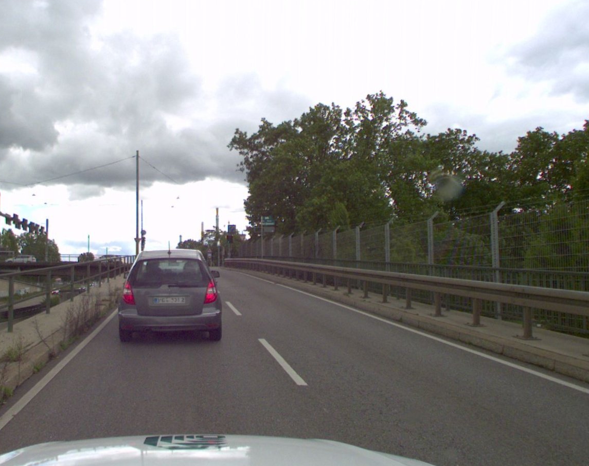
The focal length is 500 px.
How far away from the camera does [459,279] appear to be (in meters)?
10.2

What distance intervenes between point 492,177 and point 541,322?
57586 millimetres

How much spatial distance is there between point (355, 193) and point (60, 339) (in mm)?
29208

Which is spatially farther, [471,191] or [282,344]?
[471,191]

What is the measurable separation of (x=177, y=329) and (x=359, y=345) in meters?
2.89

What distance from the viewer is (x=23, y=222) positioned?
58.0 metres

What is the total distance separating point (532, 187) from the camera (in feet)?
205

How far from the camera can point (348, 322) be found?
11.0 metres

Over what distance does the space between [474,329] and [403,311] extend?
2438 mm

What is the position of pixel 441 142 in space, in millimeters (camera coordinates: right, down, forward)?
(16278, -10388, 64430)

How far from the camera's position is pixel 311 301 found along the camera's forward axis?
14907 mm

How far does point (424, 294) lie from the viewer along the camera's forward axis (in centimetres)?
1340

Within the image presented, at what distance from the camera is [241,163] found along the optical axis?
43826 mm

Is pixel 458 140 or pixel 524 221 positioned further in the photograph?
pixel 458 140

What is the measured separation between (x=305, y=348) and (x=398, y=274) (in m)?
5.34

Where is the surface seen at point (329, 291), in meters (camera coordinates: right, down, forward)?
(0.98, 1.88, 16.75)

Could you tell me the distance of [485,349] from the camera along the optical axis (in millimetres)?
8296

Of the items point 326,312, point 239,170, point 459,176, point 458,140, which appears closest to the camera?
point 326,312

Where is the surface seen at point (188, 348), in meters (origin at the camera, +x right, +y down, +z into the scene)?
(-1.66, 1.77, 7.53)

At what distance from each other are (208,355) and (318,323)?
3633mm

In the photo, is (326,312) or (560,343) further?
(326,312)

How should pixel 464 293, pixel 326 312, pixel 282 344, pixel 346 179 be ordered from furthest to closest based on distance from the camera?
pixel 346 179 > pixel 326 312 > pixel 464 293 > pixel 282 344

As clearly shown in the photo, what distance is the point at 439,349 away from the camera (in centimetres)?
825
